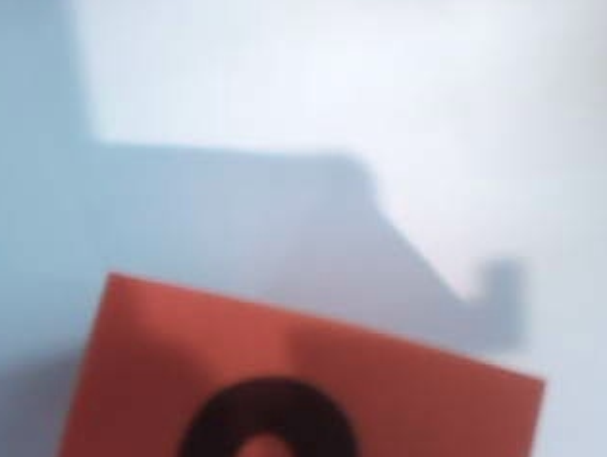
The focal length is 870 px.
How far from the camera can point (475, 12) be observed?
0.479 feet

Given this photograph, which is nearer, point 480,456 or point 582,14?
point 480,456

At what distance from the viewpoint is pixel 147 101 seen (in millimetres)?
146

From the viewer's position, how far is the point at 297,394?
0.093 metres

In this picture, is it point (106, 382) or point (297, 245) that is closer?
point (106, 382)

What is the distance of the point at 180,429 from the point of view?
9.5cm

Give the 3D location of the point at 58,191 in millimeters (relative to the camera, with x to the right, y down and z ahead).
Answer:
(-41, -6, 149)

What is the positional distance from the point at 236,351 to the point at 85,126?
0.065 meters

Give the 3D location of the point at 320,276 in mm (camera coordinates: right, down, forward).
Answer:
(3, 9, 158)

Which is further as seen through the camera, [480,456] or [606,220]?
[606,220]

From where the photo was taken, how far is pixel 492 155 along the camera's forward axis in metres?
0.154

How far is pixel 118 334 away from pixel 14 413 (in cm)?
7.2

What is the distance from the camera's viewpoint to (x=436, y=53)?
5.81 inches

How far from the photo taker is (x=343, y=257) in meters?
0.157

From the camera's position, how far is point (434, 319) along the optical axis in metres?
0.162

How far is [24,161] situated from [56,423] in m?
0.048

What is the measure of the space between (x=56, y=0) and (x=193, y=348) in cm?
7.1

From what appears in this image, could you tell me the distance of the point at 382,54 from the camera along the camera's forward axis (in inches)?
5.78

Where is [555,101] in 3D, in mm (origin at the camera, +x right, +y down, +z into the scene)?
(45, -23, 152)
